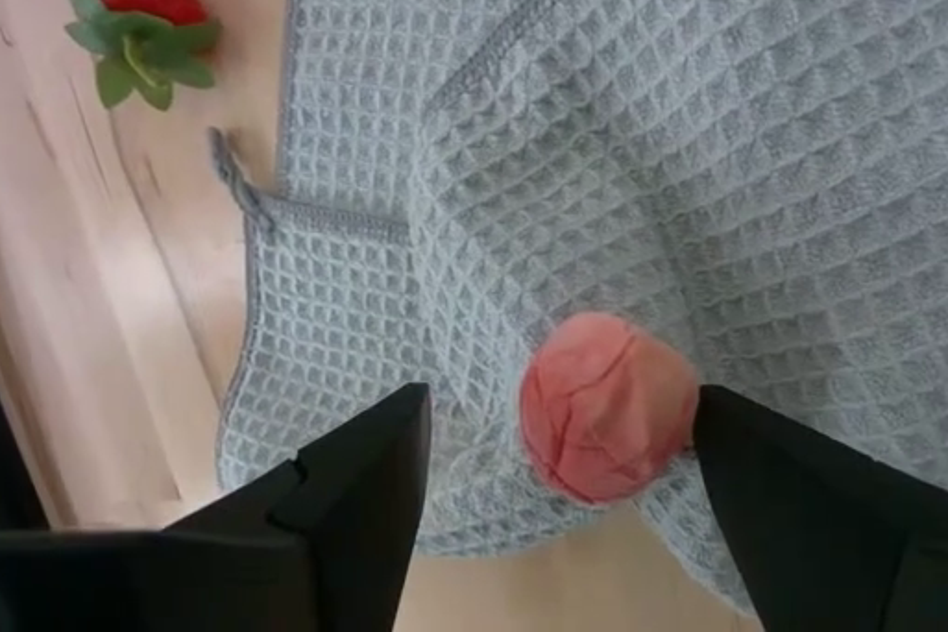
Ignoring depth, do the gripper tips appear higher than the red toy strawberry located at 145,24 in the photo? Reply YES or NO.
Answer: NO.
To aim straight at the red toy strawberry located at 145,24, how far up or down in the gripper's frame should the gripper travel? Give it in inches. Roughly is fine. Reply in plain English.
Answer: To line the gripper up with the red toy strawberry located at 145,24 in its own frame, it must move 3 inches up.
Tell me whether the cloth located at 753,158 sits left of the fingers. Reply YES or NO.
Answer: NO
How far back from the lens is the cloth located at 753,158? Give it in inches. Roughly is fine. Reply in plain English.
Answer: The cloth located at 753,158 has a depth from the camera of 5 inches.
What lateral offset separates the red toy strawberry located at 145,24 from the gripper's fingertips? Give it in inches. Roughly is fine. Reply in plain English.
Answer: In the left-right direction, the red toy strawberry located at 145,24 is displaced from the claw by 4 inches to the left.
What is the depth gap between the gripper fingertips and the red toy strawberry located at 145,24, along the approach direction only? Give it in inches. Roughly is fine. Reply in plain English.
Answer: The red toy strawberry located at 145,24 lies ahead of the gripper tips, along the gripper axis, by 3 inches.
